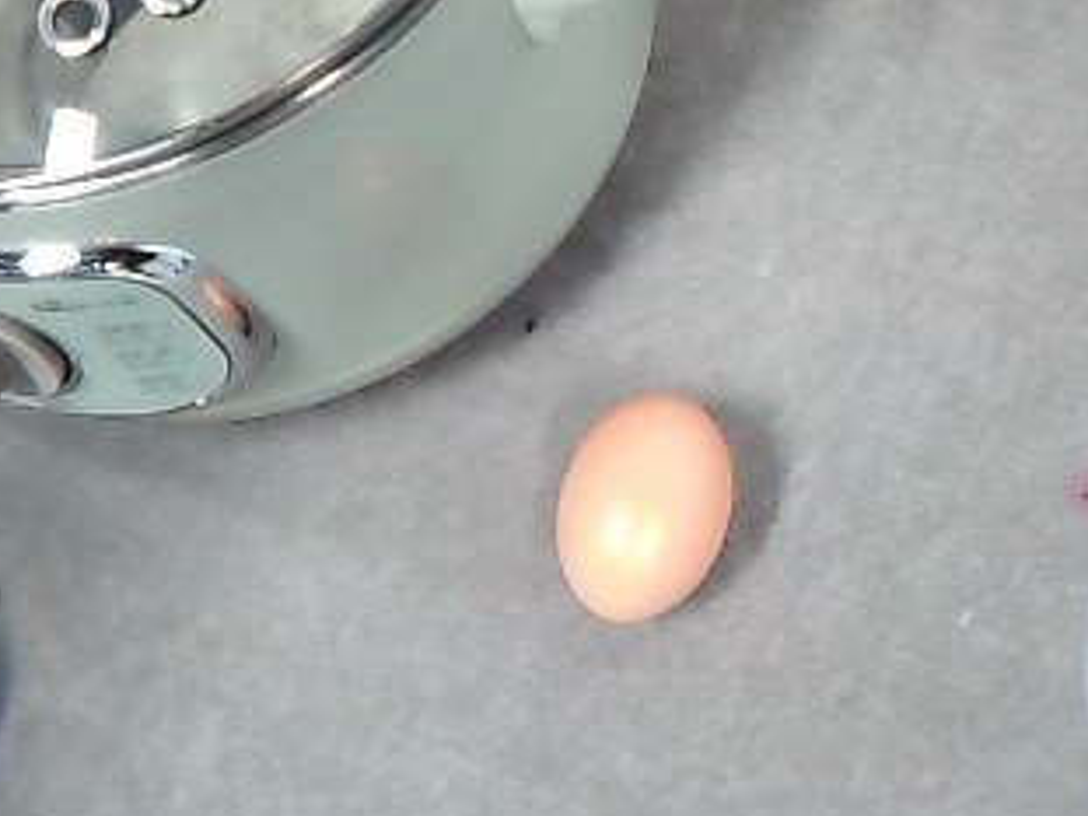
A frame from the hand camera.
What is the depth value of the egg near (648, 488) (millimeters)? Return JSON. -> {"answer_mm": 386}
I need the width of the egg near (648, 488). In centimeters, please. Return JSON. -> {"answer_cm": 4.4}
